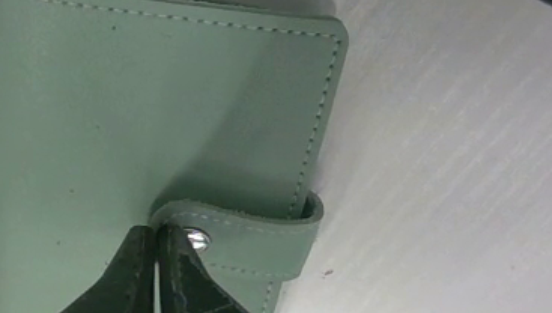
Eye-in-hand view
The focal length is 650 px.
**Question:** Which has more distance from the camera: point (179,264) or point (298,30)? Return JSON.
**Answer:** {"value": "point (298,30)"}

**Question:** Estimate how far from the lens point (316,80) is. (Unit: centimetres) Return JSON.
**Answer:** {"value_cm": 14.7}

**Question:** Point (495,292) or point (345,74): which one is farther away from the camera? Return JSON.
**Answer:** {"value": "point (495,292)"}

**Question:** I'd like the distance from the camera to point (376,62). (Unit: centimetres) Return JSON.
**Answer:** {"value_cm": 15.4}

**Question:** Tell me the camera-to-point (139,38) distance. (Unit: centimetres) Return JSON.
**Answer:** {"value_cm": 13.8}

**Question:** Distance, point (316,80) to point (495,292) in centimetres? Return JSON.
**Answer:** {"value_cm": 8.3}

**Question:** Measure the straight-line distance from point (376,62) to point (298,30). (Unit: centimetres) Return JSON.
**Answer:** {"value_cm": 2.2}

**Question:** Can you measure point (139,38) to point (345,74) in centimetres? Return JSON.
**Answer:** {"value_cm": 4.8}

